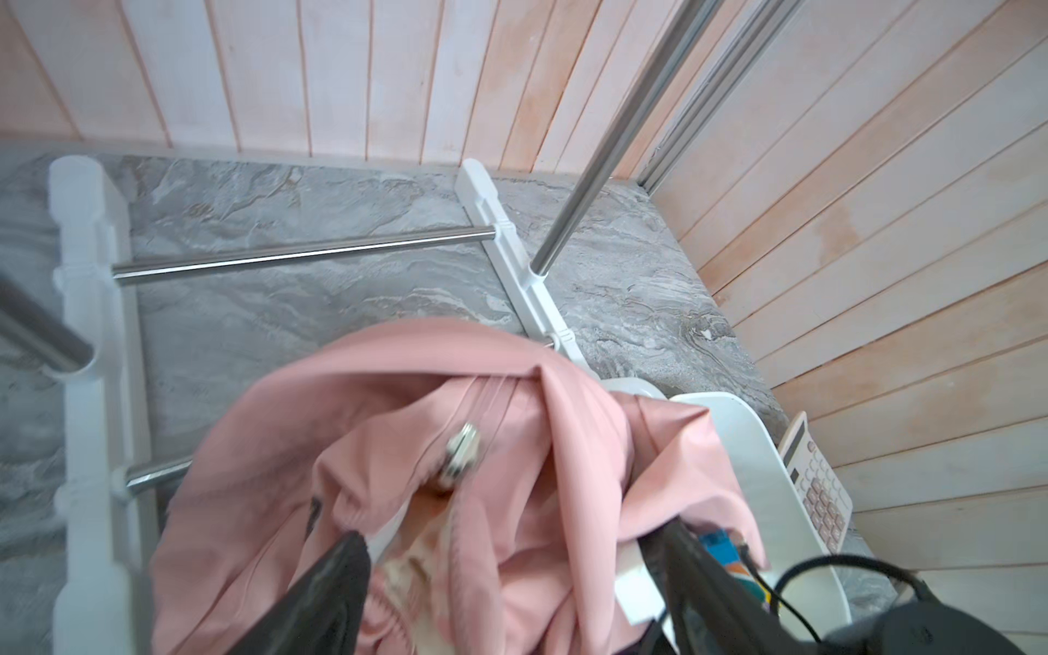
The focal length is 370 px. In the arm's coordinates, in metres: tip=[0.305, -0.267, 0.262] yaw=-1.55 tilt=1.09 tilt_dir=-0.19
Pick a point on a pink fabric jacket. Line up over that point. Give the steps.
Pink fabric jacket: at (584, 489)
Spot straight below the gripper: (400, 576)
Gap right in the picture ≈ 0.040 m
Gap up in the picture ≈ 0.021 m
Picture right, in the arm's axes = (cos(yaw), sin(yaw)) = (cos(-1.55), sin(-1.55)) = (0.021, -1.000)
Picture up, in the arm's axes = (-sin(yaw), cos(yaw)) = (1.000, 0.021)
Move = gap right × picture right + gap up × picture up = 0.040 × (0.021, -1.000) + 0.021 × (1.000, 0.021) = (0.022, -0.040) m
Target = tip + move = (0.305, -0.267) + (0.022, -0.040) = (0.327, -0.307) m
Distance to move = √(0.022² + (-0.040)²) = 0.046 m
Lined up before the move (within 0.02 m)? 0.046 ≥ 0.02, so no
